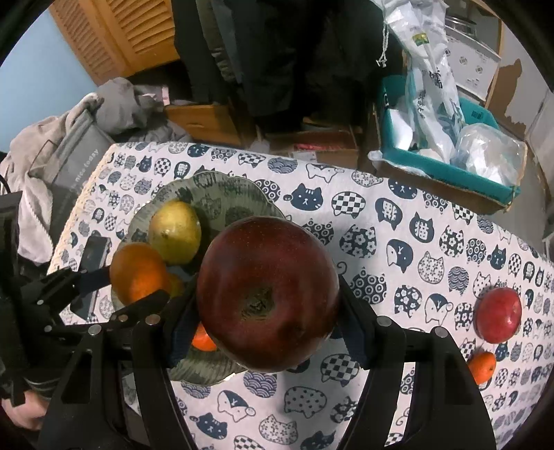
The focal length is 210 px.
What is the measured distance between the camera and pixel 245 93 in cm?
38.7

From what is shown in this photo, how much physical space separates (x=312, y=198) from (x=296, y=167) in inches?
1.88

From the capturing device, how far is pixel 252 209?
270 mm

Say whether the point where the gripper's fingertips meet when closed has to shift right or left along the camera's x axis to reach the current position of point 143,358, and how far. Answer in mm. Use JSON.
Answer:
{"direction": "left", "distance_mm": 43}

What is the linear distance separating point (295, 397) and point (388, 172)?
1.212ft

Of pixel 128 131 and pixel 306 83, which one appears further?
pixel 128 131

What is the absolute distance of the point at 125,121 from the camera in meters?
0.55

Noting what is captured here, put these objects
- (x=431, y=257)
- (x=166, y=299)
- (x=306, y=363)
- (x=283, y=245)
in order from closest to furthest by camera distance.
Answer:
(x=283, y=245)
(x=166, y=299)
(x=306, y=363)
(x=431, y=257)

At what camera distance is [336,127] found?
1.953 feet

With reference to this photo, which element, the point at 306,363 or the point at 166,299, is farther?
the point at 306,363

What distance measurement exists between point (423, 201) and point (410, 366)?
0.19 metres

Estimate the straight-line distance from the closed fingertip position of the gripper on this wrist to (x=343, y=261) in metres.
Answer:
0.10

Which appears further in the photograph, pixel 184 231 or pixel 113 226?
pixel 113 226

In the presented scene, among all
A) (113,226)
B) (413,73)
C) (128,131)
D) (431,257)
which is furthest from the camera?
(128,131)

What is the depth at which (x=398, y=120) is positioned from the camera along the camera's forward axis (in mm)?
343

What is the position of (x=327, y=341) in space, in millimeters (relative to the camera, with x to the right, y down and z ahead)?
(57, 111, 174)

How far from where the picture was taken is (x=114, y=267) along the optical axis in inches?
5.43

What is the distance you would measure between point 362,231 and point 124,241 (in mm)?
303

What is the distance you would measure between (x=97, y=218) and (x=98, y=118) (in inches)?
16.88

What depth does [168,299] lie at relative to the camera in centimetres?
14.6

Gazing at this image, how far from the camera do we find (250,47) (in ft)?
0.94

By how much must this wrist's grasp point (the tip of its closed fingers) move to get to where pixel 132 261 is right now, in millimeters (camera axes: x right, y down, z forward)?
(-107, -7, 11)

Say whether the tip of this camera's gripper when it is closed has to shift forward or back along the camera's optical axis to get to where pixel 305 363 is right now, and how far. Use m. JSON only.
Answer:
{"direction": "forward", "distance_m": 0.041}

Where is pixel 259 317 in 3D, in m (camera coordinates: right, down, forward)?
(-0.003, 0.036, 0.078)

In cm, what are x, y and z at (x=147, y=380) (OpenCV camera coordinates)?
(-3.7, 4.8, 4.4)

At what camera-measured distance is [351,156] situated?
535mm

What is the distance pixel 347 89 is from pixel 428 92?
18.7cm
